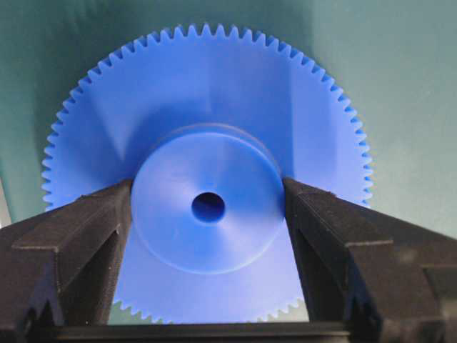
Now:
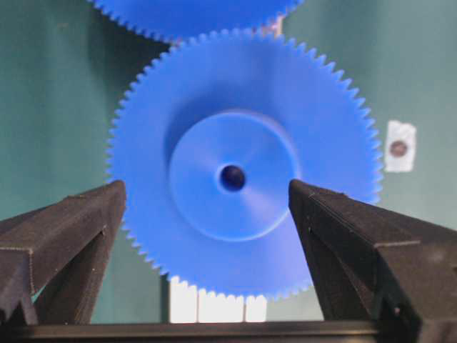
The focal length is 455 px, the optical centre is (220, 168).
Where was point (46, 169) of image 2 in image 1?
out of view
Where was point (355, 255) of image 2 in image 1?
on the gripper
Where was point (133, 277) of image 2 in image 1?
out of view
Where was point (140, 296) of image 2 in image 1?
out of view
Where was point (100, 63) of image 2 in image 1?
out of view
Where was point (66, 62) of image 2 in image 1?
out of view
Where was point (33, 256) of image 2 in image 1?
on the gripper
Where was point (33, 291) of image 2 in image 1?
on the gripper
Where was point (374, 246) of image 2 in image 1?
on the gripper
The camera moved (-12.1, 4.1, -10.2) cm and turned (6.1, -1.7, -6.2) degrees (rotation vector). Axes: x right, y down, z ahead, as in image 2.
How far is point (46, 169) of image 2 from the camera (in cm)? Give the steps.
In image 1: out of view, so can't triangulate
Depth by eye ≈ 31.5 cm
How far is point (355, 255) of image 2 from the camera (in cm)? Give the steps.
In image 1: it moves with the camera, so can't triangulate
Depth by eye ≈ 10.5 cm
